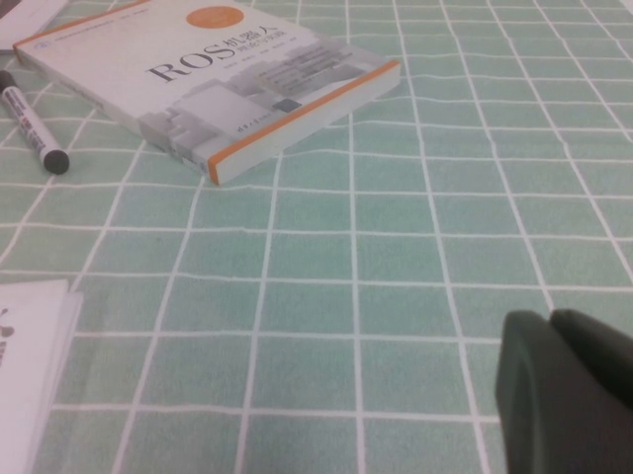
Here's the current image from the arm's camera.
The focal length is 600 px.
From the lens, pixel <387, 256> is about 31.9 cm away.
Pixel <418, 330> lies at roughly 27.8 cm from the camera.
From the viewpoint of this photo, pixel <92, 333> is 27.6 cm away.
